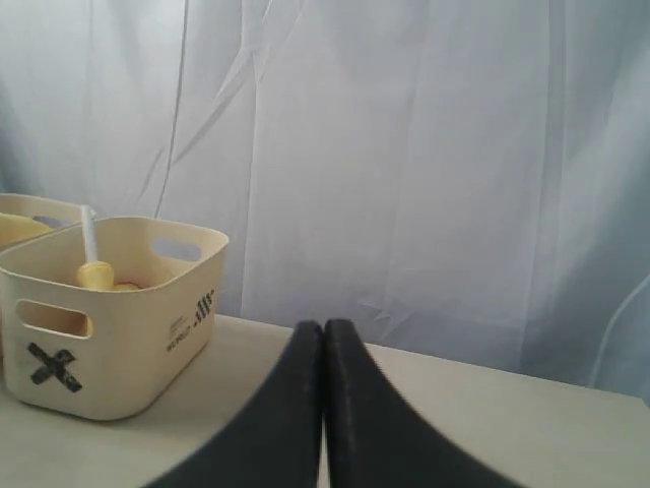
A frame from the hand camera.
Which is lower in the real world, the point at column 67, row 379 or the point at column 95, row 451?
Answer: The point at column 95, row 451
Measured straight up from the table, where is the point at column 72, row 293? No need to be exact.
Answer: 0.14 m
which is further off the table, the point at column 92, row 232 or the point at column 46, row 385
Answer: The point at column 92, row 232
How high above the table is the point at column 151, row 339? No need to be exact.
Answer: 0.09 m
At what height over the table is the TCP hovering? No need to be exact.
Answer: 0.27 m
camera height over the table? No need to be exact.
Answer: 0.33 m
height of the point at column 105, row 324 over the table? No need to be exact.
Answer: 0.11 m
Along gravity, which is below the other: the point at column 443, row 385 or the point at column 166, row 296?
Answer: The point at column 443, row 385
